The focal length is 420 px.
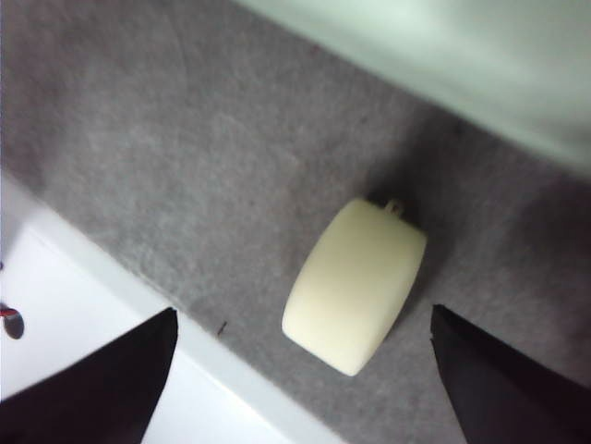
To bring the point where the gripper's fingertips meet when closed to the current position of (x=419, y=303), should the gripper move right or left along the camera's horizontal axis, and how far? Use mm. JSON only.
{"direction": "right", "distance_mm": 46}

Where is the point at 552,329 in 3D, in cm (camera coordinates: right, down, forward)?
(9.1, 4.0, 15.2)

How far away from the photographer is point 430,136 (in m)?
0.16

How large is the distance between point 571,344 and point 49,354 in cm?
27.4

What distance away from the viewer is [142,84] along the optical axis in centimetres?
20.7

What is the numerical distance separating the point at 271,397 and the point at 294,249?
2.91 inches

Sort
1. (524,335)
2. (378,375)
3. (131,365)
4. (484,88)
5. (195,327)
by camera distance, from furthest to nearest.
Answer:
(195,327) > (378,375) > (524,335) > (484,88) > (131,365)

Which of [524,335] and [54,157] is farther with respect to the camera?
[54,157]

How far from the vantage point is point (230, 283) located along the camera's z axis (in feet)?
0.66

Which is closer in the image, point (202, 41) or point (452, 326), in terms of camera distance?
point (452, 326)

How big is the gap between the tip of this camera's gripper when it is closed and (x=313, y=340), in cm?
3.1

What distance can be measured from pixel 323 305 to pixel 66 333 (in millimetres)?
182

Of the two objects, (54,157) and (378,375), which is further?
(54,157)

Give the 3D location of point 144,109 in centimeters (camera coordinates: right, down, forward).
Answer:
(-7.9, -5.5, 20.8)

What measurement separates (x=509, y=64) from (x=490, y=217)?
0.219 ft

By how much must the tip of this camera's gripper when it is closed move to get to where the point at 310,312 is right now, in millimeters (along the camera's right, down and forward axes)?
(2, 3, 25)

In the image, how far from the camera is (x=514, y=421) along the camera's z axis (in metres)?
0.08

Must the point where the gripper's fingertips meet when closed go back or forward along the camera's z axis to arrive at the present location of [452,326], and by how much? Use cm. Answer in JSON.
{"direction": "back", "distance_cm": 1.8}

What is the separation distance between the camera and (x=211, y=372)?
0.695ft

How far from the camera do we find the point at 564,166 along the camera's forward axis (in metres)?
0.14

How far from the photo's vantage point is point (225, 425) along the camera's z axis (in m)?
0.21

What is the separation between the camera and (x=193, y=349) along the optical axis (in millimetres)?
214

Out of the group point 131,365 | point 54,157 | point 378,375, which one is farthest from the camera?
point 54,157

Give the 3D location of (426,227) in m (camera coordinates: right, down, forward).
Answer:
(0.049, 0.003, 0.165)

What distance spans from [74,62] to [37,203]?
3.31 inches

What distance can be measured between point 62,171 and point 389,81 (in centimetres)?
18.3

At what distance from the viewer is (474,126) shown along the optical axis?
0.508ft
